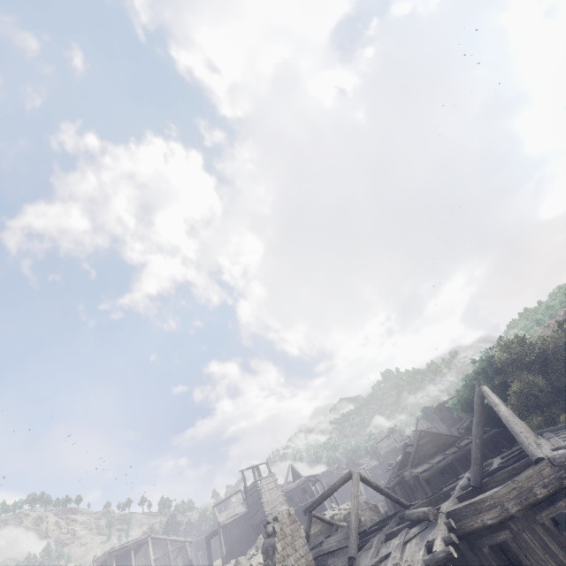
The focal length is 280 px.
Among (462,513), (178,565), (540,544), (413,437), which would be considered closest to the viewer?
(540,544)

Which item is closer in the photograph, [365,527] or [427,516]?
[427,516]

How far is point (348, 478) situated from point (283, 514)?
21.5 ft

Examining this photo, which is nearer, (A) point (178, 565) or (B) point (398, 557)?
(B) point (398, 557)

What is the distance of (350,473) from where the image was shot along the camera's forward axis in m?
17.9

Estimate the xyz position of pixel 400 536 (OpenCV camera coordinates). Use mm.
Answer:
(4856, 10499, 11727)

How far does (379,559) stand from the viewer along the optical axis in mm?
11109

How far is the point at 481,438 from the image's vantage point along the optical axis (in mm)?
13734

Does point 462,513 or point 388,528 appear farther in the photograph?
point 388,528

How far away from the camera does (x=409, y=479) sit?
117 ft

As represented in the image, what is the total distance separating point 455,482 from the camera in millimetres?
18141

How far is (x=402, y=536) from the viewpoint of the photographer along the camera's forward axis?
11.6 meters

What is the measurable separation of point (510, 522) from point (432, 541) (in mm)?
2926

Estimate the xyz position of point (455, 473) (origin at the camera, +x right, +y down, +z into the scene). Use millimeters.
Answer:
(20676, 22792, 33844)

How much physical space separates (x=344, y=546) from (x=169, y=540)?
44.2 m

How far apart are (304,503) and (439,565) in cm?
3965

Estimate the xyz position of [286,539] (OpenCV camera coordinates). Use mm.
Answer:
(134, 11099, 12227)

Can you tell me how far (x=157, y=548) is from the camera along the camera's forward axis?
42188mm

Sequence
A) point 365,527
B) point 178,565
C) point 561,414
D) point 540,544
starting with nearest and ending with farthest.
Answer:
1. point 540,544
2. point 365,527
3. point 561,414
4. point 178,565

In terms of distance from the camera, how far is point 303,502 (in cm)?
4344

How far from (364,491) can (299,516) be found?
133 ft

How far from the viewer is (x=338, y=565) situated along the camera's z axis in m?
13.4

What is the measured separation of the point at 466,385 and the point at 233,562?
136 ft
